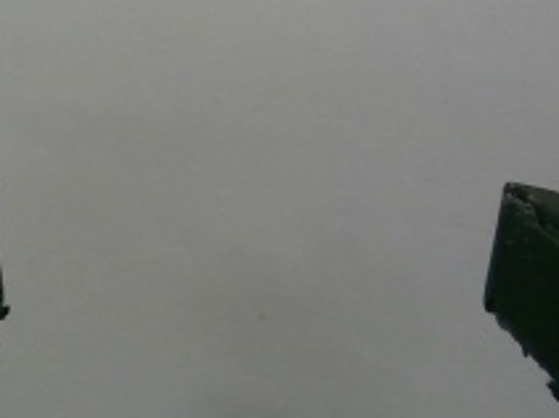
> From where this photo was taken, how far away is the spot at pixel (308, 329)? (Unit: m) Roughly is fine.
0.18
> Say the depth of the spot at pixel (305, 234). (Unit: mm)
195
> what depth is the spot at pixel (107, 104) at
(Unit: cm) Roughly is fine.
21
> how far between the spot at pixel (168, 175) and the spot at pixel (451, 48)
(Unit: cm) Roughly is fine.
14
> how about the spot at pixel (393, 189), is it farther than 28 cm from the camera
Nope
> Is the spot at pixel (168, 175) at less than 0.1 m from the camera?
Nope
